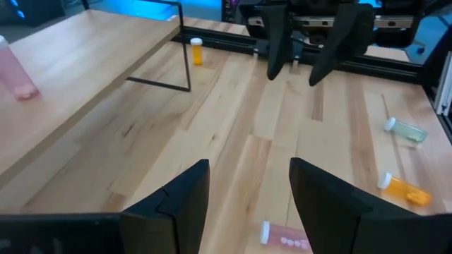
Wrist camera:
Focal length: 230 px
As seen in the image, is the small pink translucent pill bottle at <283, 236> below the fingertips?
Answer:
yes
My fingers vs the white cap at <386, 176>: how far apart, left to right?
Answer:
0.226 m to the right
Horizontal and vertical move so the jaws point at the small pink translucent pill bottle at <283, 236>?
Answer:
0.061 m to the right and 0.177 m down
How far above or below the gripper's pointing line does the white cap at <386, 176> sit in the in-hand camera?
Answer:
0.126 m down
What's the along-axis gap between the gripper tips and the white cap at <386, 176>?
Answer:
0.199 m
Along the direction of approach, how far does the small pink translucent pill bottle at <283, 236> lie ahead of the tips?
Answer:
0.135 m
